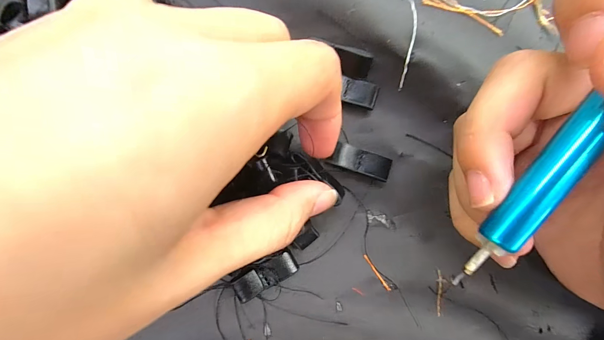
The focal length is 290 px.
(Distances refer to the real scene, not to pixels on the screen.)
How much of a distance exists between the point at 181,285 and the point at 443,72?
0.118 m

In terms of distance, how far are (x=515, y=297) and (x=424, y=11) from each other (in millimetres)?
137

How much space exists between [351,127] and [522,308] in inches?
4.56

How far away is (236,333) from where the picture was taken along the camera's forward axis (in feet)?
0.411

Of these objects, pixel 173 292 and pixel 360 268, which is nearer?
pixel 173 292

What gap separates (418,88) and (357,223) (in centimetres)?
6.4

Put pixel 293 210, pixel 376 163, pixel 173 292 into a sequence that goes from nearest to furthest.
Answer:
pixel 173 292 < pixel 293 210 < pixel 376 163

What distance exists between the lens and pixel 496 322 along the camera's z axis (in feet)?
0.437

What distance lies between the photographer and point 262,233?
0.078 metres

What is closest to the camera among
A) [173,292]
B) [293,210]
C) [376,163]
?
[173,292]

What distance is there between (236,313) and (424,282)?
8.5 centimetres

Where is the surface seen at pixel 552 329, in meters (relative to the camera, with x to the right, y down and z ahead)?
(0.116, 0.074, 0.132)

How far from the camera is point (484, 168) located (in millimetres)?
81

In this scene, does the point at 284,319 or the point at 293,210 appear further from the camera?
the point at 284,319

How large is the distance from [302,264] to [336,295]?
22mm

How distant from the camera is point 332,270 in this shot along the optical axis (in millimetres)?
127

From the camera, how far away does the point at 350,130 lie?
127 millimetres

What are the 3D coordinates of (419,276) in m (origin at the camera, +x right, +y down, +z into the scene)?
(0.053, 0.048, 0.129)

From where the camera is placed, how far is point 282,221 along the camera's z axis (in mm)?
83

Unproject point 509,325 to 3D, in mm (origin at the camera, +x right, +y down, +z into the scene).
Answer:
(96, 73, 133)

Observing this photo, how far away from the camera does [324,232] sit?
0.126 metres

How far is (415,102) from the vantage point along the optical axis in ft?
0.410

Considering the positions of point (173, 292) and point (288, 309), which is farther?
point (288, 309)
